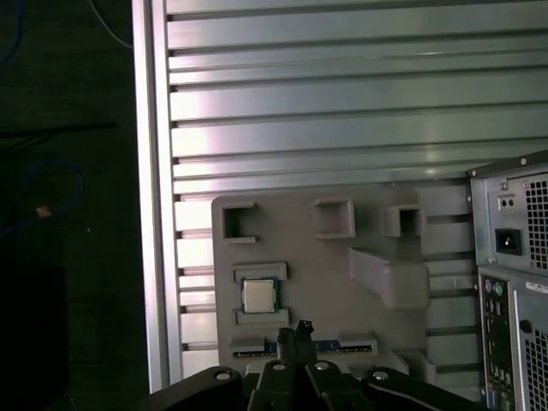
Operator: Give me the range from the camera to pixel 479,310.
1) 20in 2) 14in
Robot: 2) 14in
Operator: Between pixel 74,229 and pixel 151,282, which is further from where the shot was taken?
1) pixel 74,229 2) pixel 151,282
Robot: 1) pixel 74,229
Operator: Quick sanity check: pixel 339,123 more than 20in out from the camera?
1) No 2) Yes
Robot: 1) No
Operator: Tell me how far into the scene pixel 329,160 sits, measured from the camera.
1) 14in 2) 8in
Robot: 1) 14in
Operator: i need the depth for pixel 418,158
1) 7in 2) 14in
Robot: 2) 14in
